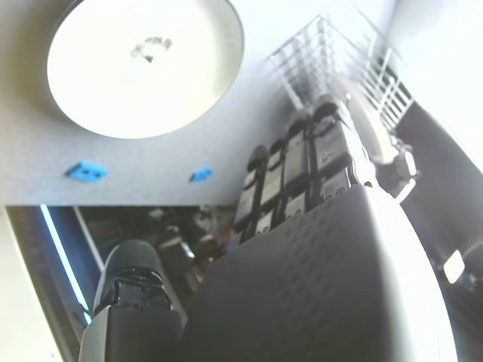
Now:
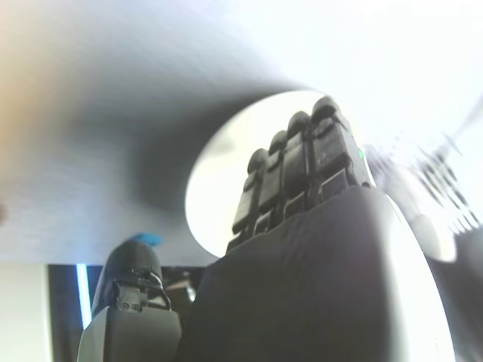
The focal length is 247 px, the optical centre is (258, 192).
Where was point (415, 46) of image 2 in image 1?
out of view
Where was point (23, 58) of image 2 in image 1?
out of view
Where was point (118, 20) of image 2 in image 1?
out of view
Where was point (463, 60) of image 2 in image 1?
out of view
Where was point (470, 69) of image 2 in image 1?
out of view
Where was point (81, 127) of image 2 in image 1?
out of view
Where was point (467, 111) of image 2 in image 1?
out of view
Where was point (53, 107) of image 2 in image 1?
out of view
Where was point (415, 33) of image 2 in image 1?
out of view
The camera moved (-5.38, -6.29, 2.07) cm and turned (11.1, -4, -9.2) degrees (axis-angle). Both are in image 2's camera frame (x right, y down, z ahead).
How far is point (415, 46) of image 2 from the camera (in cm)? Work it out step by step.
Same point in image 1: out of view, so can't triangulate
Depth: about 21.8 cm
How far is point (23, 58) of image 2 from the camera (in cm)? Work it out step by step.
Same point in image 1: out of view, so can't triangulate
Depth: about 11.3 cm
